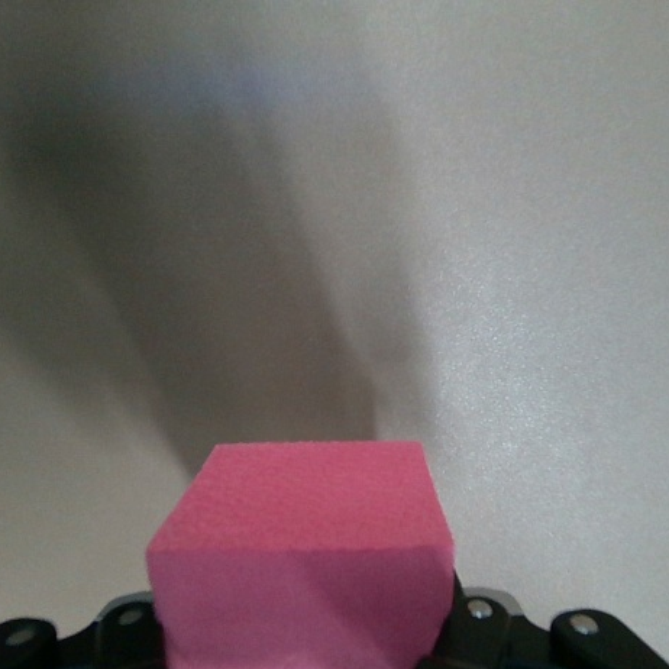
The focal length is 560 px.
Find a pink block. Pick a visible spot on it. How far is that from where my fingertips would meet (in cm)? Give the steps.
Where the fingertips would meet: pixel (319, 553), depth: about 16.4 cm
Pink block: pixel (300, 564), depth: about 10.4 cm
Ahead = object depth - fingertip depth = 10.4 - 16.4 = -6.0 cm
Right of the fingertips: about 0.0 cm
Down from the fingertips: about -2.0 cm
Distance = sqrt(ahead^2 + right^2 + down^2) = sqrt((-6.0)^2 + 0.0^2 + (-2.0)^2) = 6.3 cm
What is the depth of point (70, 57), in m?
0.176
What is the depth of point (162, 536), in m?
0.107
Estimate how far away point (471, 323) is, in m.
0.191
